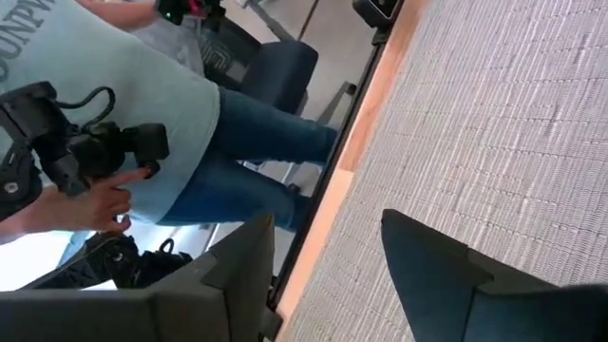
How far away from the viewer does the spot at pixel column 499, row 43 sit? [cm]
25.6 centimetres
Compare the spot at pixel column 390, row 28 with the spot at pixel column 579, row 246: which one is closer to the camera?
the spot at pixel column 579, row 246
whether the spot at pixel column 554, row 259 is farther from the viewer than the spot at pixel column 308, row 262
no
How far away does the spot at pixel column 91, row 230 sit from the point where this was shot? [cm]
44.8 centimetres
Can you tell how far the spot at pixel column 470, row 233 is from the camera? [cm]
21.7 centimetres
